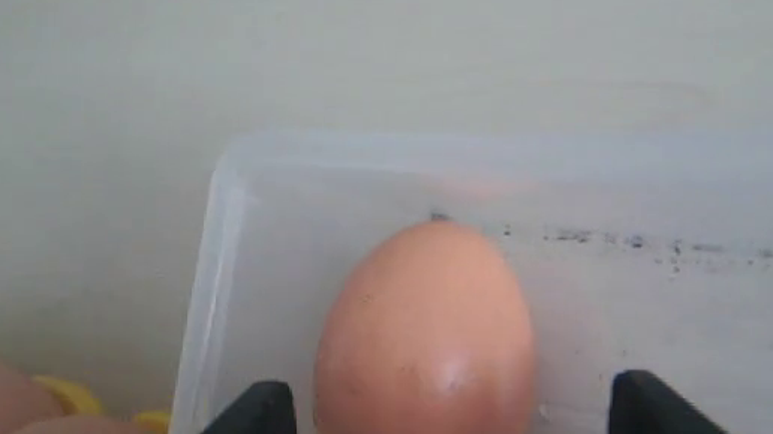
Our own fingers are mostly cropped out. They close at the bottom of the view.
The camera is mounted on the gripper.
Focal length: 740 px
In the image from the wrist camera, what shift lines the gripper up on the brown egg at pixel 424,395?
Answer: Left by 0.004 m, up by 0.000 m
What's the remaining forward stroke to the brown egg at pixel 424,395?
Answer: Around 0.010 m
